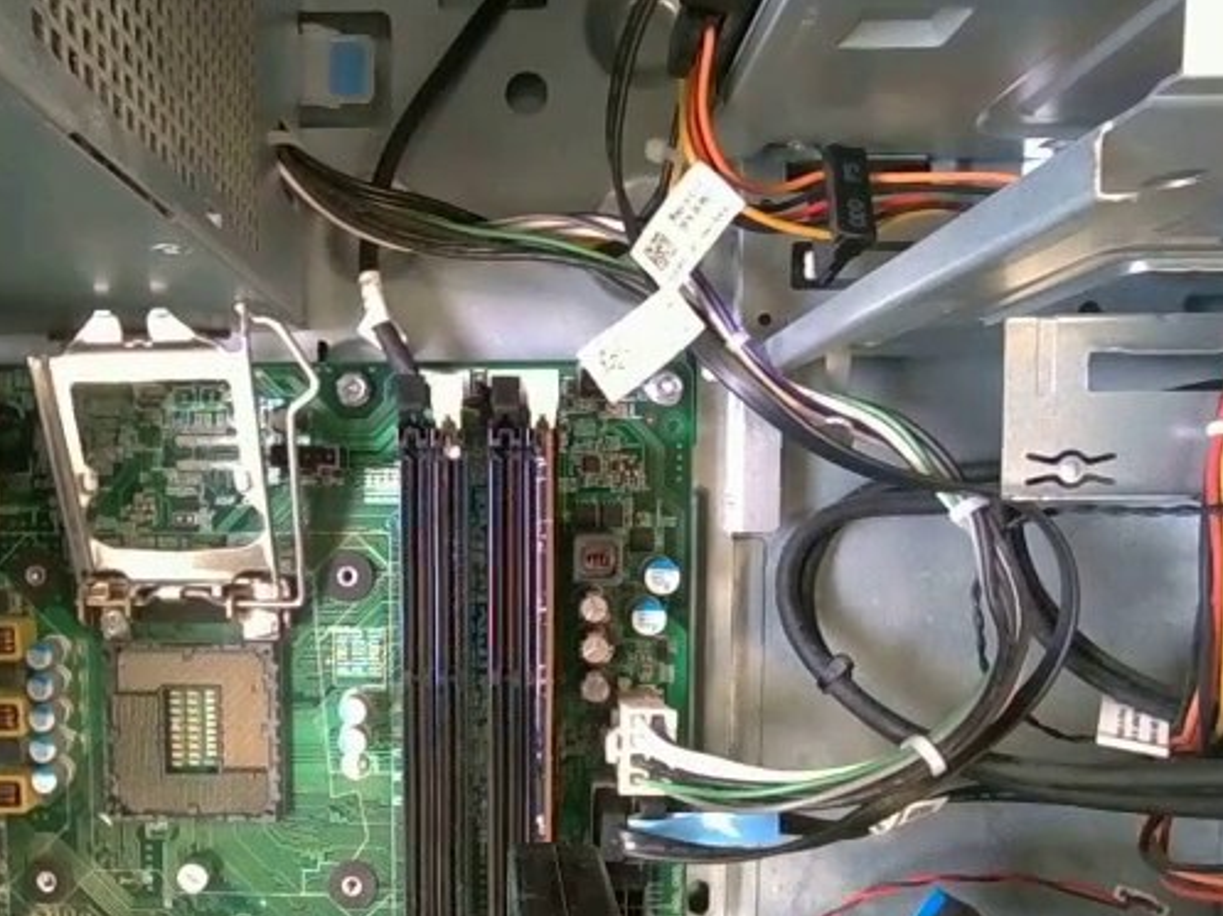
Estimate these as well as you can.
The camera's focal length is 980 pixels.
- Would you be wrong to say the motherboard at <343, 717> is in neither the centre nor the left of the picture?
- Yes
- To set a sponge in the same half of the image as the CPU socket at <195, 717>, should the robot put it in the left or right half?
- Left
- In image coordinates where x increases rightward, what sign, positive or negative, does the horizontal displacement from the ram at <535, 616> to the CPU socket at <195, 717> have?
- Negative
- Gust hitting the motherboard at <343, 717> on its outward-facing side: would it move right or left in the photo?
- Right
